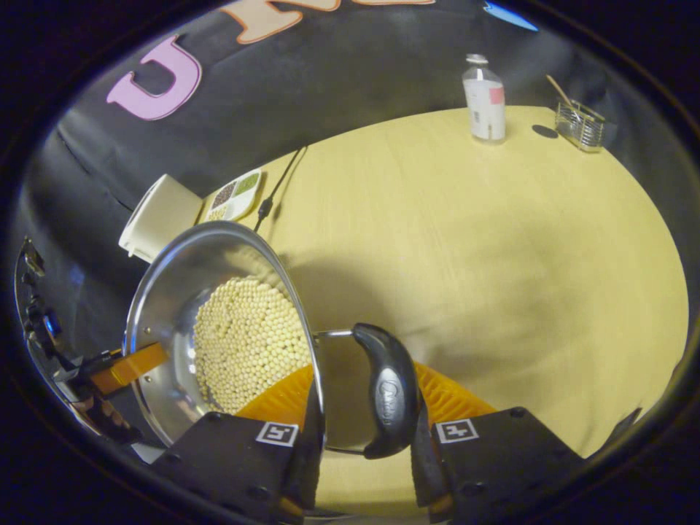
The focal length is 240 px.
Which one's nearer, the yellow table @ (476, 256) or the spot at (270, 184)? Closer: the yellow table @ (476, 256)
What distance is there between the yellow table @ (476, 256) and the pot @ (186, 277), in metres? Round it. Around 0.33 metres, point to point.
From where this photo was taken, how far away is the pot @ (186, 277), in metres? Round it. It's roughly 0.22 metres from the lens.
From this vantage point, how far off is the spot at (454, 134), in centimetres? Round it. The spot at (454, 134) sits about 34 centimetres away.
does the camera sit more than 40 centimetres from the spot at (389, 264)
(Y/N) N
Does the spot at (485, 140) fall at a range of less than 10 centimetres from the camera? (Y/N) N
